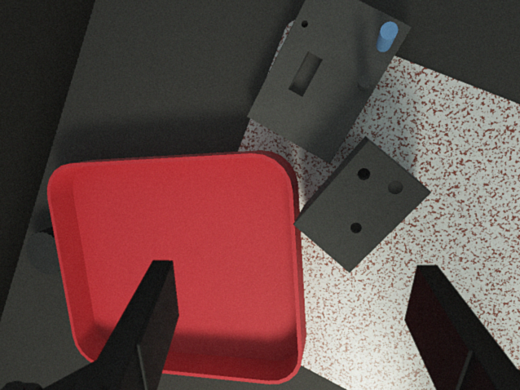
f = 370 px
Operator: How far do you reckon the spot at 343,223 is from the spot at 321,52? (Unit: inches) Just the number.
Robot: 5.8
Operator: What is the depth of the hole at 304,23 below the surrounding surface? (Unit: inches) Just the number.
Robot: 0.4
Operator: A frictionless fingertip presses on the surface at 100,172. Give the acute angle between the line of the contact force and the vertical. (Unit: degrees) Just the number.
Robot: 0
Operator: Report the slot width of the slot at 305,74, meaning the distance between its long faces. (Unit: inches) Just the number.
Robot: 0.6
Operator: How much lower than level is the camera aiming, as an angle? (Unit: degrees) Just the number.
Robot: 72
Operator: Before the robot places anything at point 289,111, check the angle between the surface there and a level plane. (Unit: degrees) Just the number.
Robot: 0
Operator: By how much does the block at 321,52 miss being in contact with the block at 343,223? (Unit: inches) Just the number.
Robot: 0.3
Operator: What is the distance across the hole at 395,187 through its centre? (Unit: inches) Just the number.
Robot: 0.4
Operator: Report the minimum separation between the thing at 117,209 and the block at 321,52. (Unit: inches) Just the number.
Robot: 0.8
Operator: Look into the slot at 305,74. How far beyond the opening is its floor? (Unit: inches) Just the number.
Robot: 0.4
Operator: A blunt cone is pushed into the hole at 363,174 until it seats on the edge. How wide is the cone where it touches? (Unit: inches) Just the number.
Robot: 0.4
